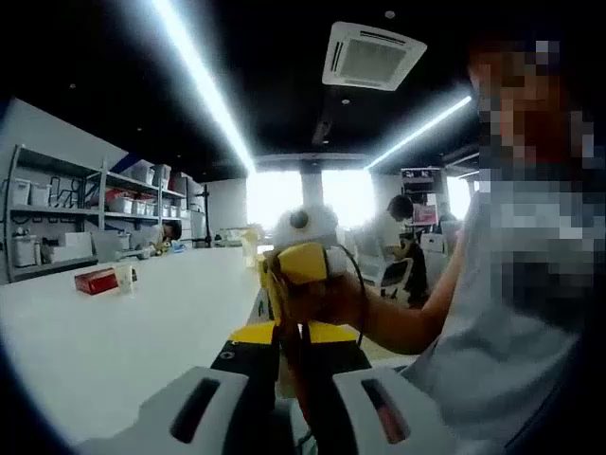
Need depth of the coffee pouch @ column 293, row 366 from the camera.
A. 0.02m
B. 0.09m
C. 0.04m
D. 0.20m
B
Depth to the point at column 405, row 132, please.
A. 5.75m
B. 3.23m
B
distance camera the point at column 368, row 248
A. 1.80m
B. 1.02m
A
7m — is the point at column 200, row 128 closer than that to the camera?
A. No
B. Yes
B
For the log: distance between the point at column 322, row 159 and the coffee pouch @ column 293, row 366?
A. 8.71m
B. 5.12m
B
Check whether the point at column 233, row 93 lies at a greater depth than the point at column 356, row 152.
A. Yes
B. No
B
Range to the point at column 343, row 164?
A. 10.25m
B. 20.81m
C. 5.05m
D. 2.49m
C
How far is it from the point at column 356, row 152 over to the point at column 233, row 93?
A. 2.15m
B. 1.36m
C. 5.41m
D. 3.41m
D
